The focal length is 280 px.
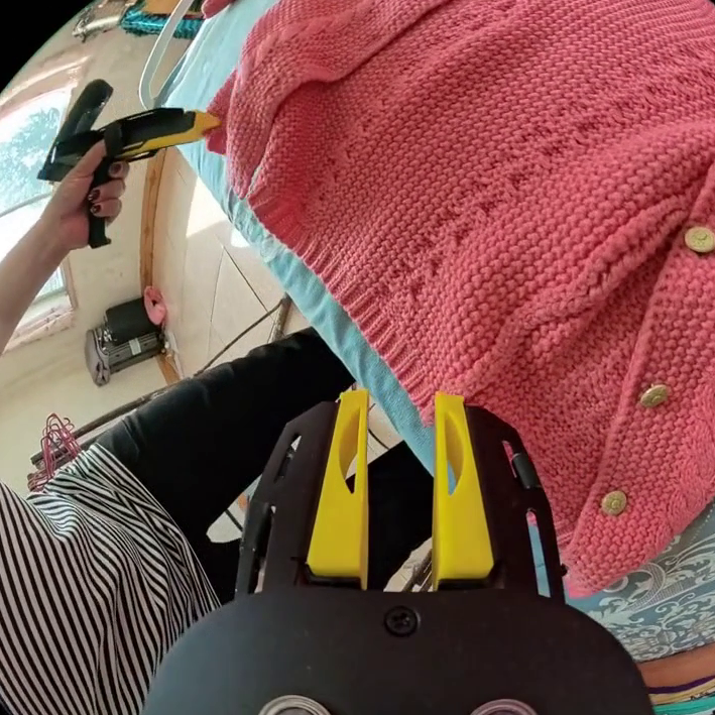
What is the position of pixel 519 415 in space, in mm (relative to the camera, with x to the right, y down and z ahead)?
(79, 27, 120)

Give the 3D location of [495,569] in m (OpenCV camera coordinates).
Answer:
(0.032, 0.050, 0.049)

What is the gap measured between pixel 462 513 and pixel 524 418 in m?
0.080

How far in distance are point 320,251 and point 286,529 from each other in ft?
0.494

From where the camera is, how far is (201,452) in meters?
0.328

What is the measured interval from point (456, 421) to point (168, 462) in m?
0.357

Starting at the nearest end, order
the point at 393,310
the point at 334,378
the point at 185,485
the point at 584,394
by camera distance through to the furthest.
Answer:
the point at 584,394 → the point at 393,310 → the point at 185,485 → the point at 334,378

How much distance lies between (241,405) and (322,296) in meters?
0.258

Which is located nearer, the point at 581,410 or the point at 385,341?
the point at 581,410

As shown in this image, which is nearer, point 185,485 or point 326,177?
point 326,177

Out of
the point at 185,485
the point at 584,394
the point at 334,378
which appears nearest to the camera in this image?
the point at 584,394

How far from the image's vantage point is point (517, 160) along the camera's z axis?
0.318 ft

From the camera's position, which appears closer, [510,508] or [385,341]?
[510,508]

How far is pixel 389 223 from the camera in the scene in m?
0.139

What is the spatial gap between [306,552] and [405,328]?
118mm

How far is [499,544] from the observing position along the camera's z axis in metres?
0.053

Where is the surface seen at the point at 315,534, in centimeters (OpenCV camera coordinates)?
(-1.2, 4.3, 6.1)

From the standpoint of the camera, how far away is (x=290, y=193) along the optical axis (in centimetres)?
16.8

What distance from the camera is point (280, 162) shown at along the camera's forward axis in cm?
15.7

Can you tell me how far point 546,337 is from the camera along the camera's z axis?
10.3 cm

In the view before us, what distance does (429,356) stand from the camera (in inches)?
5.58

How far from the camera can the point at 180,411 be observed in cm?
33.5
